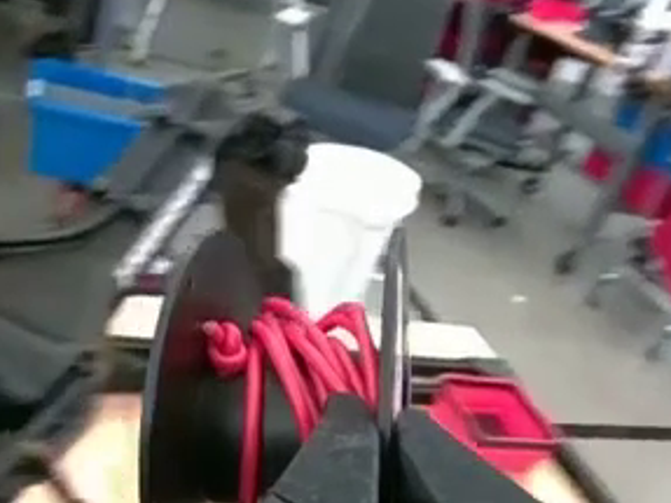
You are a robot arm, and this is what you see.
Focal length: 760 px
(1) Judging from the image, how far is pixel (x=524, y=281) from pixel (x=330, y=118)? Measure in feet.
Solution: 4.1 ft
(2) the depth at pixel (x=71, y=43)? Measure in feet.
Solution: 10.1 ft
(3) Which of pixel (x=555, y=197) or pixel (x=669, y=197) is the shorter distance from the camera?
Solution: Pixel (x=669, y=197)
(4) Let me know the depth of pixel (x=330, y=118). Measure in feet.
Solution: 9.6 ft
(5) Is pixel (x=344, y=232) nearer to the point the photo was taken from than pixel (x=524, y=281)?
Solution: Yep
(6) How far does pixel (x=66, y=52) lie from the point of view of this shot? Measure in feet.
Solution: 10.1 ft
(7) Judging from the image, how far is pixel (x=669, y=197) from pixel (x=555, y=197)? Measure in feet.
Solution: 4.5 ft
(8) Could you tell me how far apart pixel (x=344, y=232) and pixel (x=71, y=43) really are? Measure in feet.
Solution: 5.7 ft
